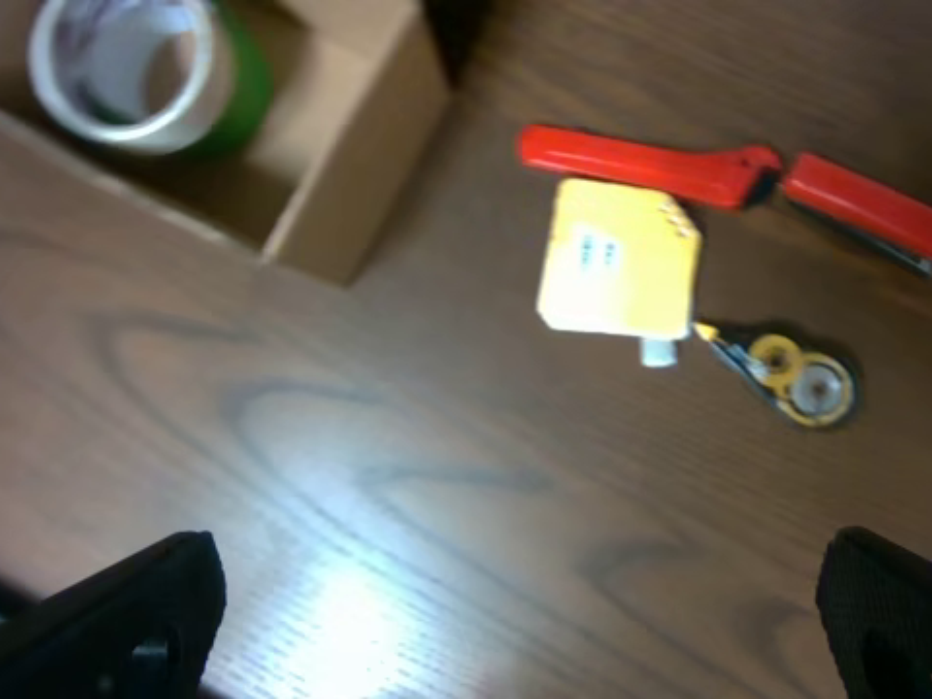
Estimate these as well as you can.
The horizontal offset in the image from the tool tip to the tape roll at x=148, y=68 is 0.231m to the left.
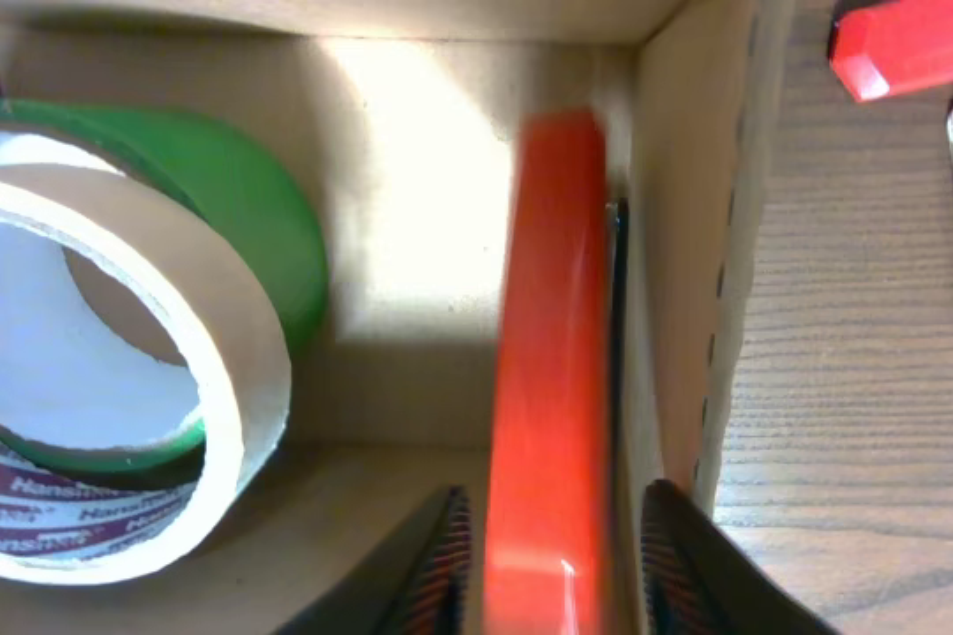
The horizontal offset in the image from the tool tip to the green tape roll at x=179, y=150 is 0.085m to the left.
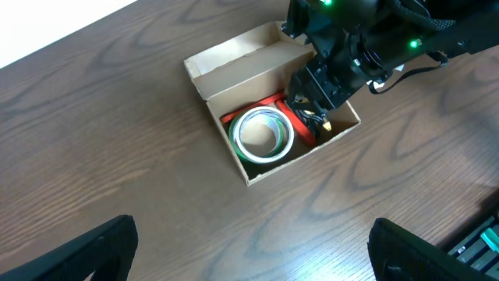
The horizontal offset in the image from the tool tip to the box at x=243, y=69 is 0.013m to the left.
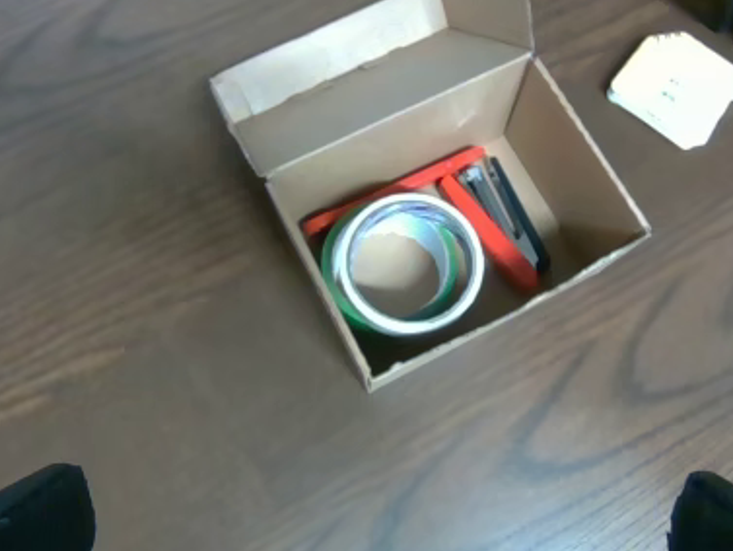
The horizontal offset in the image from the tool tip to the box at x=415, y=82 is 0.026m to the right.
